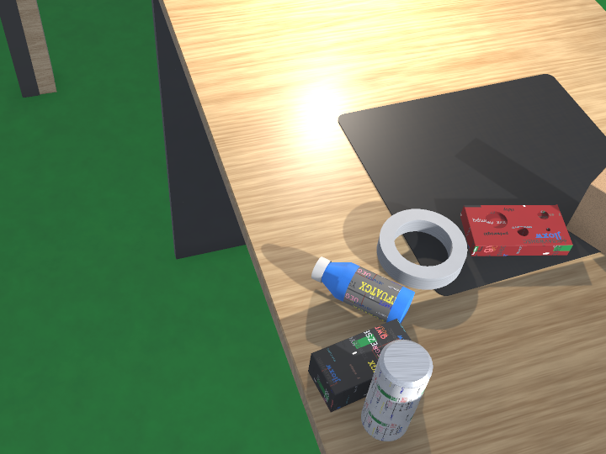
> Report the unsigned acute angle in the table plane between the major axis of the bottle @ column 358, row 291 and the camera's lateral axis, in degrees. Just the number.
28
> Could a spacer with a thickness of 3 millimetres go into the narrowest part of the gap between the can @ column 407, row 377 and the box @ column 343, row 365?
yes
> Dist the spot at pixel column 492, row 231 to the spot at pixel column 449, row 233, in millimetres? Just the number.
61
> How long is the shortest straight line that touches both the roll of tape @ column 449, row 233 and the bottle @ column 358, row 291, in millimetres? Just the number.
25
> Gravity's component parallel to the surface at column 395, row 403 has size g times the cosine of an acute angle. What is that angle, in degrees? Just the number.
0
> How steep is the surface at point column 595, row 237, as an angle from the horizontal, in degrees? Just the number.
90
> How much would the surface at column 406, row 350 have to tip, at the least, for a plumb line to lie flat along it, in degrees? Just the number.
90
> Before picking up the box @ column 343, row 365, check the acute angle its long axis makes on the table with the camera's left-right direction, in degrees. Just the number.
27
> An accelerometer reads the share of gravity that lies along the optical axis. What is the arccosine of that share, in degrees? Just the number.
39
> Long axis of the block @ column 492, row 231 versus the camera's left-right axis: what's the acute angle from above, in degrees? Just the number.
4
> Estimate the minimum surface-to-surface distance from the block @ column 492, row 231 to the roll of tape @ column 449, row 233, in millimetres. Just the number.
12
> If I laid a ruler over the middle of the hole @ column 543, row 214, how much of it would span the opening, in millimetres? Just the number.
16
